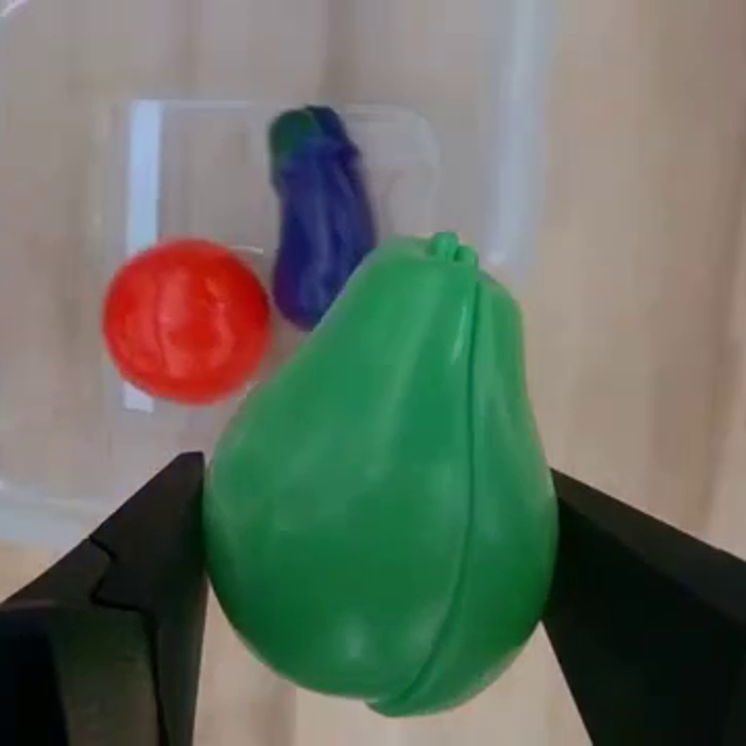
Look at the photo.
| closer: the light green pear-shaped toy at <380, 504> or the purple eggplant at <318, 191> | light green pear-shaped toy |
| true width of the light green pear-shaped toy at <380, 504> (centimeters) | 4.5 |
